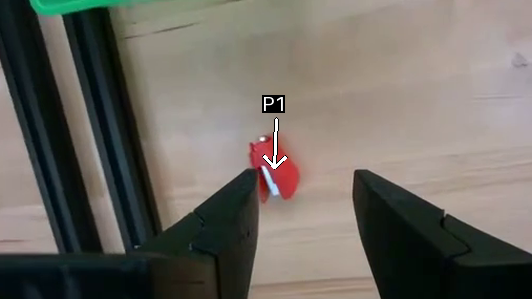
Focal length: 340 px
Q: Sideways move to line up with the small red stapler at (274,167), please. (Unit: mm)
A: 10 mm left
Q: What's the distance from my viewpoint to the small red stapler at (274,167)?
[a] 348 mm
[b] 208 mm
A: b
